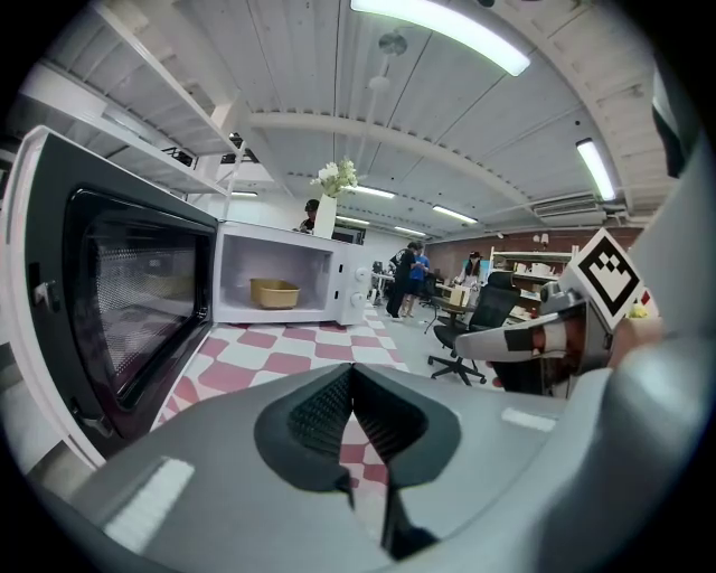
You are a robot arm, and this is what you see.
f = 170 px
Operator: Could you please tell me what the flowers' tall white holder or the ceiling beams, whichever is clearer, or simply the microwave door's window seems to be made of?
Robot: The door window looks like glass with mesh.
Operator: Roughly how much farther back than the spot at x=476, y=272 is the spot at x=421, y=282?
Robot: About 0.91 m
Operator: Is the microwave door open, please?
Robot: Yes, the microwave door is wide open.
Operator: Does the container at x=274, y=293 sit beyond the 0.9 m mark from the camera?
Robot: No
Operator: Can you measure the spot at x=403, y=404 to the container at x=274, y=293?
Robot: About 0.40 m
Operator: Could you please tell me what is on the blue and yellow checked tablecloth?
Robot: The checks are actually pink and white; a microwave is on it.
